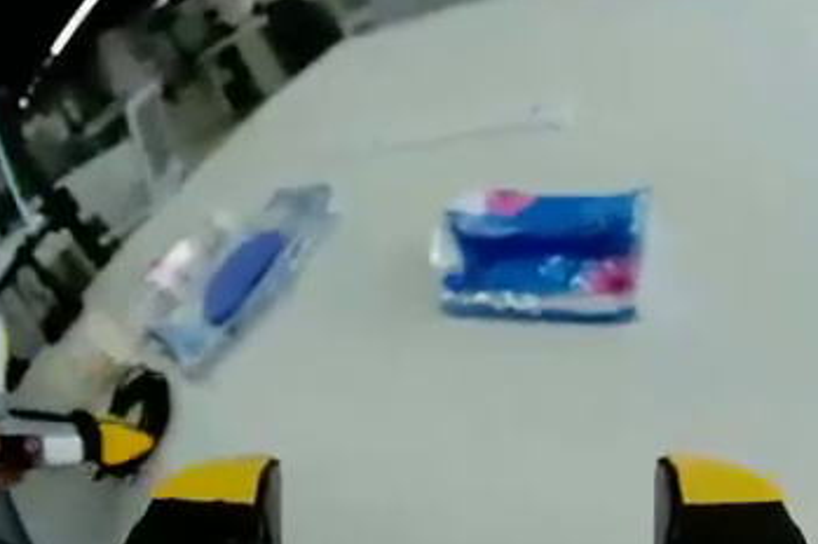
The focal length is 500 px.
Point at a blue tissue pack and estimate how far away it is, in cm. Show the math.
Location: (519, 254)
Edges: (432, 256), (641, 256)
Size in pixels = 641 − 432 = 209 px
True size ≈ 13.3 cm
Depth = focal length × true size / size in pixels = 500 × 13.3 / 209 = 31.8 cm
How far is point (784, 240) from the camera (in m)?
0.251
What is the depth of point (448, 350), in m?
0.296
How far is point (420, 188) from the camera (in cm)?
45.7
